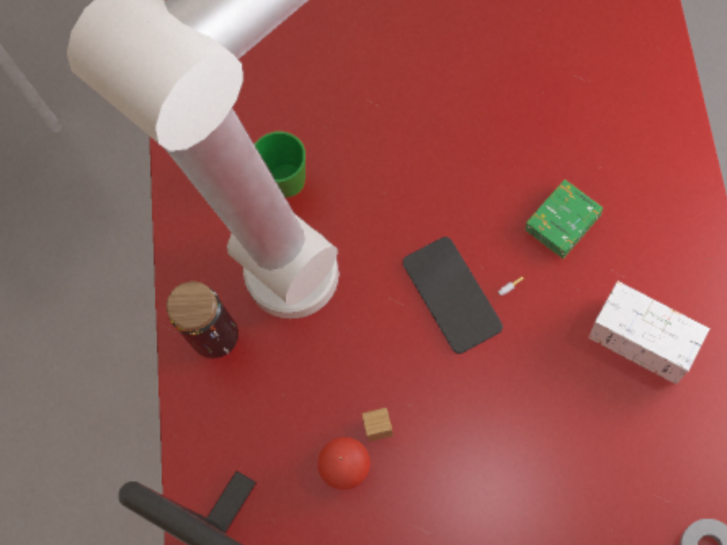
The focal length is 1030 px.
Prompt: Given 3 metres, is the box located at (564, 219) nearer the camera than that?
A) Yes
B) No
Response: A) Yes

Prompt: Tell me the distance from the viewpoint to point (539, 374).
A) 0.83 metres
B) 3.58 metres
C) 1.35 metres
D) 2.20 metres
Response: C) 1.35 metres

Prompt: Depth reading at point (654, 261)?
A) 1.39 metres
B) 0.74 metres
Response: A) 1.39 metres

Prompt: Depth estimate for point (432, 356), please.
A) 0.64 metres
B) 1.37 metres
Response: B) 1.37 metres

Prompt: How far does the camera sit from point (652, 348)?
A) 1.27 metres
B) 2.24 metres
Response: A) 1.27 metres

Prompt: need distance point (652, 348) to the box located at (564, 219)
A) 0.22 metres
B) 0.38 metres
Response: A) 0.22 metres

